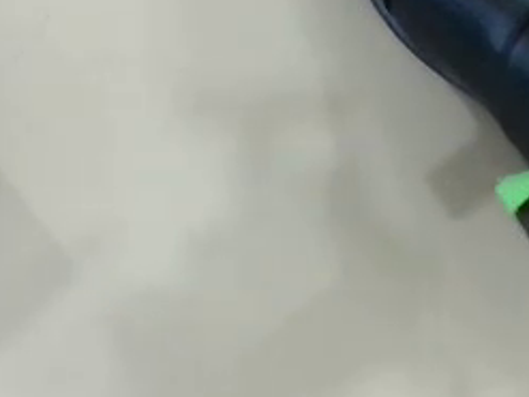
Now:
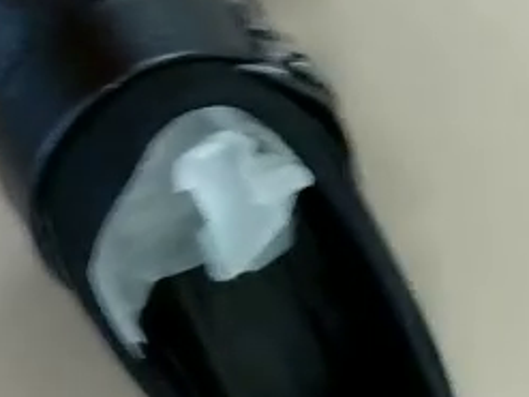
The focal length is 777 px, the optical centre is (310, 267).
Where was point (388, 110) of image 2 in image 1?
out of view
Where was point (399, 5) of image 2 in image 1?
out of view
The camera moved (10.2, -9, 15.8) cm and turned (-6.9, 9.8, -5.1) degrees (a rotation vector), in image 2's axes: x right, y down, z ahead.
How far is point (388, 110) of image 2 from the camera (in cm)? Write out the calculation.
In image 1: out of view, so can't triangulate
Depth by eye: about 24.6 cm
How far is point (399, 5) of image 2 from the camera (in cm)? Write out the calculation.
In image 1: out of view, so can't triangulate
Depth by eye: about 24.0 cm
